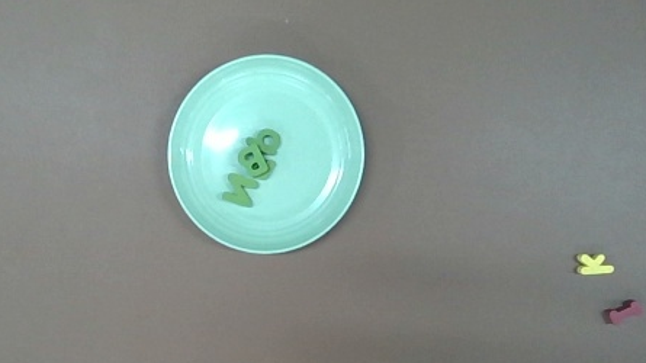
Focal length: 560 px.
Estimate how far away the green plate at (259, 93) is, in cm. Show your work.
True size ≈ 20.0 cm
Edge pixels: (266, 55), (266, 253)
Size in pixels = 253 − 55 = 198 px
Distance from the camera = focal length × true size / size in pixels = 560 × 20.0 / 198 = 56.6 cm
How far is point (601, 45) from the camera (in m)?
0.565
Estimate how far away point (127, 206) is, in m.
0.612
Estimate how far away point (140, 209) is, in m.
0.612
